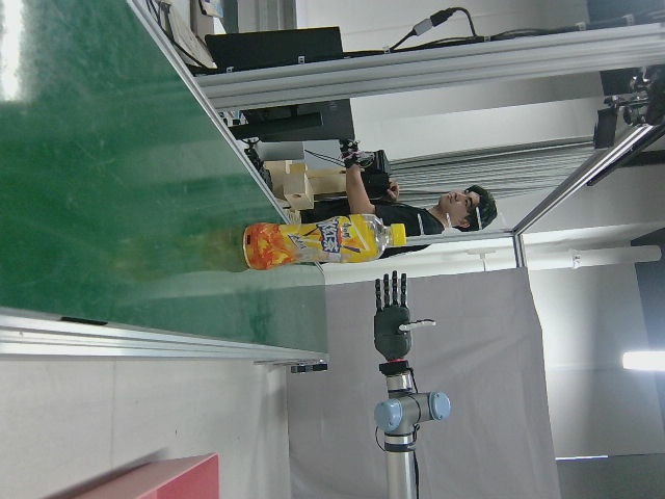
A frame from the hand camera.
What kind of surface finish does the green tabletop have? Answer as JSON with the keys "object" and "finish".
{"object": "green tabletop", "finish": "smooth and glossy"}
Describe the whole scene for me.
The photo is turned on its side and shows an indoor workspace with a shiny green table that has a drink bottle with a yellow cap standing on it. Beyond the table, a robot arm with a dark, human-like hand is in front of a grey backdrop, and a person in a black shirt is near some equipment. Metal frame bars, cables and white walls surround the area.
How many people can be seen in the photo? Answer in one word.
One
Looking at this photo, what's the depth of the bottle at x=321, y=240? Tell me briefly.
Roughly 0.678 m from the viewpoint.
